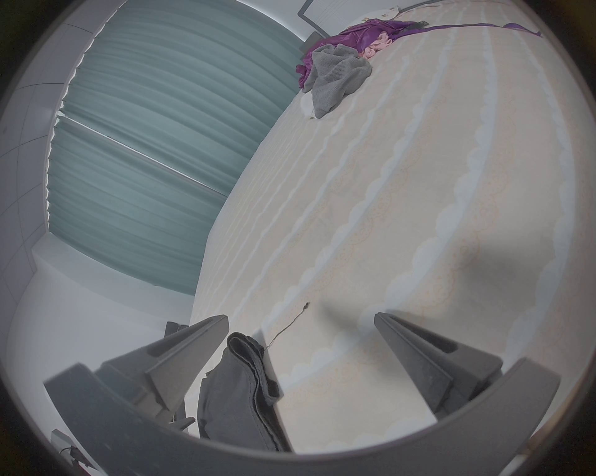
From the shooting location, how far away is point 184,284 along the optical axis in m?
1.928

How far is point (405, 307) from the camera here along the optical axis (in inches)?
3.36

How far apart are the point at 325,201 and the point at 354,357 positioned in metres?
0.164

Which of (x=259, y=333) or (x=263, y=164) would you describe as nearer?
(x=259, y=333)

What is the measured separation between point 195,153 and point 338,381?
1.700 m

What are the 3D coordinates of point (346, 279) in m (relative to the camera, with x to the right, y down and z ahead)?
(0.041, 0.035, 0.130)

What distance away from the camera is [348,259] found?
13.6cm

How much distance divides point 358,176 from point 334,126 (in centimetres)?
16.5

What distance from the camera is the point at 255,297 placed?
0.778 feet

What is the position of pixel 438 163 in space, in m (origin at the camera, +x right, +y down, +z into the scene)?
(0.112, -0.060, 0.096)

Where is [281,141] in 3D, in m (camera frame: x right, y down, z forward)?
(-0.061, -0.354, 0.534)

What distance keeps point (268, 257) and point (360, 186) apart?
0.564 ft

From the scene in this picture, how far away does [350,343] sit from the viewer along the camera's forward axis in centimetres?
10.3

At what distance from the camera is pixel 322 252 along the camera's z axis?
0.544 ft

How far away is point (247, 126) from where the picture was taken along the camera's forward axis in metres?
1.230

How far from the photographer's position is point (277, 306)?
0.187 metres

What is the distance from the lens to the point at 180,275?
183.1 cm

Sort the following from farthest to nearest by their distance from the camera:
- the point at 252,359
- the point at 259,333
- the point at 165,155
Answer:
the point at 165,155
the point at 259,333
the point at 252,359

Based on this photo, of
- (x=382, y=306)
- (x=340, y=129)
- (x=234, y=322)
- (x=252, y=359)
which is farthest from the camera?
(x=234, y=322)

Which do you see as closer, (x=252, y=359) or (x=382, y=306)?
(x=382, y=306)

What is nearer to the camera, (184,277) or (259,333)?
(259,333)

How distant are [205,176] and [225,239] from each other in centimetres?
112.5

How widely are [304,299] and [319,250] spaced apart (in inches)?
2.09
